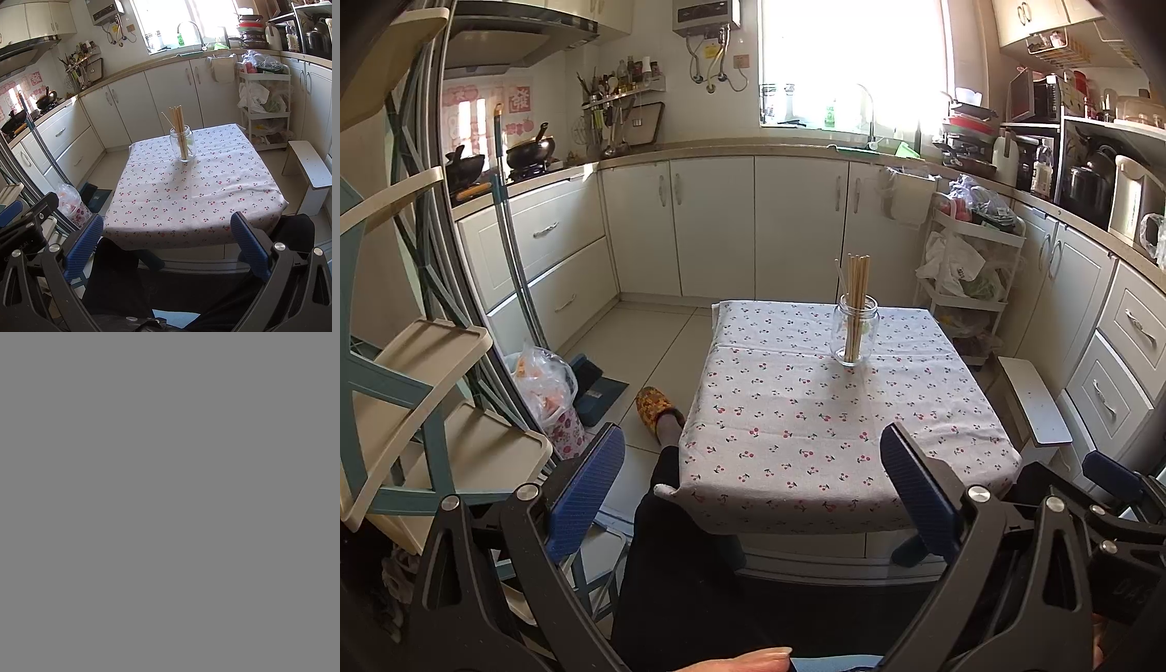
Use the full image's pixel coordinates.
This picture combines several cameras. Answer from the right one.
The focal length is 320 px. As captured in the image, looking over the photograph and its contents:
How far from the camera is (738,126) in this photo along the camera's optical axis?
1496 millimetres

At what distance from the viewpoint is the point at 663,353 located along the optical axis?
1311mm

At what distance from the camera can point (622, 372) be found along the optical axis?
1.205 meters

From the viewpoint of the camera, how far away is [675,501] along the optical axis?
37.2cm

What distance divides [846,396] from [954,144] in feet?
4.832

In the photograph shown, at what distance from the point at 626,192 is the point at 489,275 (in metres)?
0.748

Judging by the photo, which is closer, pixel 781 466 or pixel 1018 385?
pixel 781 466

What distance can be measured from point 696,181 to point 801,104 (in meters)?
0.845

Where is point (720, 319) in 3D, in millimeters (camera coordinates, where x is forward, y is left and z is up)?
(705, 66, 39)

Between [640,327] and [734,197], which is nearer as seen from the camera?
[734,197]

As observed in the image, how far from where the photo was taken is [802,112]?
145.5 centimetres

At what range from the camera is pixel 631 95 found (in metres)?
1.323

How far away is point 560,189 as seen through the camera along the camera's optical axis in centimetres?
103.1

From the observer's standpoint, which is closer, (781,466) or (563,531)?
(563,531)

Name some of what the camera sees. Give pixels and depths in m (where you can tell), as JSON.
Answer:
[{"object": "plastic bag", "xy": [547, 382], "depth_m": 0.683}, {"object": "slipper", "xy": [657, 408], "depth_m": 0.942}, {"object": "table", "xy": [804, 412], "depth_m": 0.476}, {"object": "shelf rack", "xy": [417, 362]}, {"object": "clear glass jar", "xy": [854, 334]}]

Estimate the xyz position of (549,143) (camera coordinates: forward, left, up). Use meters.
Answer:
(1.049, 0.929, 0.894)

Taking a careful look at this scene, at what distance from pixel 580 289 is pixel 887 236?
4.453 feet

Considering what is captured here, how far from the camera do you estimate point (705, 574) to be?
1.062ft
